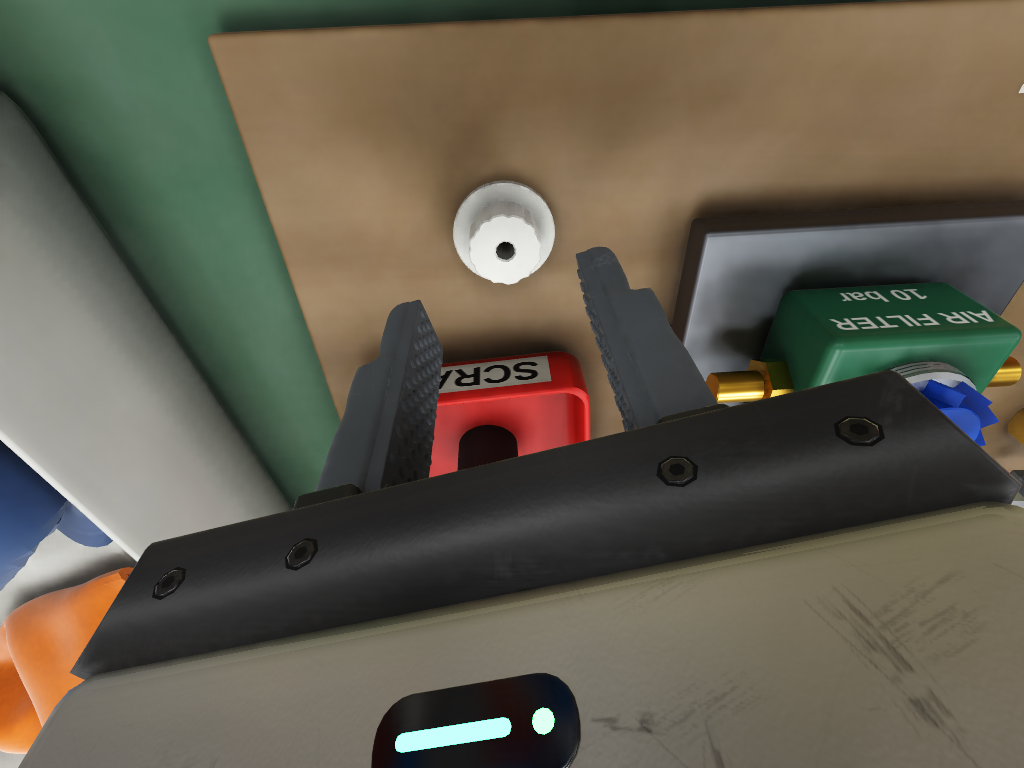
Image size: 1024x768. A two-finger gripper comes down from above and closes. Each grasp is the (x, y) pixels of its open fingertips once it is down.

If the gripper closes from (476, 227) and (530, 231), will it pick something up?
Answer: No

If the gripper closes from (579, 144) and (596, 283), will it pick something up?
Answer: No

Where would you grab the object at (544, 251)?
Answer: [[438, 225], [567, 232]]

